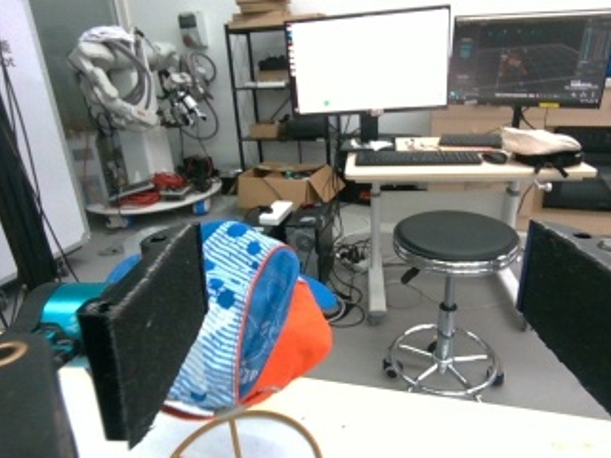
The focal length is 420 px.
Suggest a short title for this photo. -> Robotics lab with desk and stool
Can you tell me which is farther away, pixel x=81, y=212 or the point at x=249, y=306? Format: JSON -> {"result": "pixel x=81, y=212"}
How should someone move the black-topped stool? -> Roll it gently on its casters, keeping the wheels clear of the cables on the floor.
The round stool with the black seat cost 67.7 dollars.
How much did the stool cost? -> The stool cost 67.7 dollars.
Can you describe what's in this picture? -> Between two dark gripper fingers, a blue patterned fabric item and something orange are seen near a white surface, with a desk holding two monitors, a round stool, shelving and a white robot arm in the room behind.
